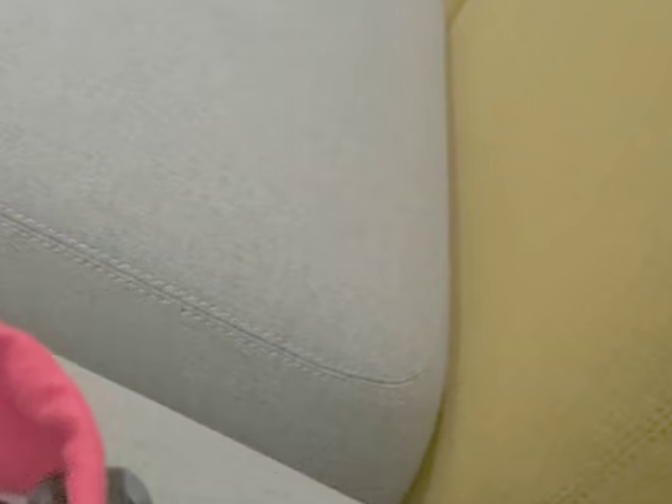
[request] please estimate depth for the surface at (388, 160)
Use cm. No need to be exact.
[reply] 68 centimeters
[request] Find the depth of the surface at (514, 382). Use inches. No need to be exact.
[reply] 20 inches
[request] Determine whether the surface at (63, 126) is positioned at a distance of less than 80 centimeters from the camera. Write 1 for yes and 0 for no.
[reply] 1
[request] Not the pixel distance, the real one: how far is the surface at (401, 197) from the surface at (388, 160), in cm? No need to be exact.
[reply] 5 centimeters
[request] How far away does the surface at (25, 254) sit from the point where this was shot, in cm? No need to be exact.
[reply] 43 centimeters
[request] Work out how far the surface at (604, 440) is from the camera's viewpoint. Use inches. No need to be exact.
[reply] 17 inches
